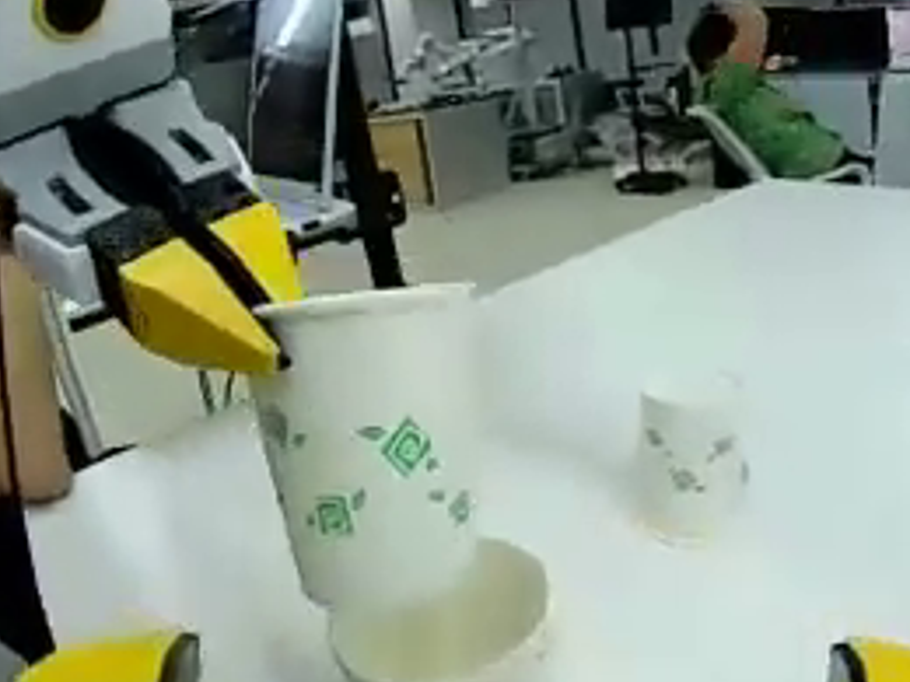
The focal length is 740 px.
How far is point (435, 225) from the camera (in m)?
4.487
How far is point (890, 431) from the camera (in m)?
0.443
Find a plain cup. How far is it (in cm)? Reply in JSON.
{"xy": [694, 473], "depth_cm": 37.2}
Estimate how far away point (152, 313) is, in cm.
17.7
